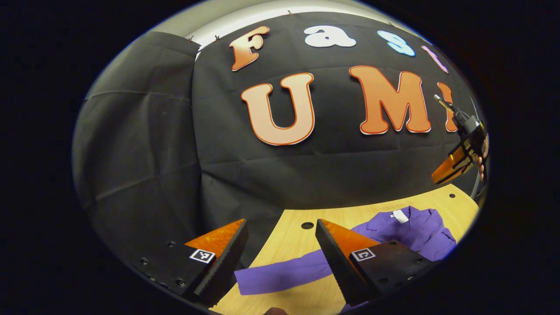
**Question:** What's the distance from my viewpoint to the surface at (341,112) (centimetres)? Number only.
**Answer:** 47.4

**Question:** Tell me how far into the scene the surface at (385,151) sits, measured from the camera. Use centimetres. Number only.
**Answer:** 47.0

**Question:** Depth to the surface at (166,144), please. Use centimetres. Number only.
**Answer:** 48.1

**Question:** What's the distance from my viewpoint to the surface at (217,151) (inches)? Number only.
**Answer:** 27.0

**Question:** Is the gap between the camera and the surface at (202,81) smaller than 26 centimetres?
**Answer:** No

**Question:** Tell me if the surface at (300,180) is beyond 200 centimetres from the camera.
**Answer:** No

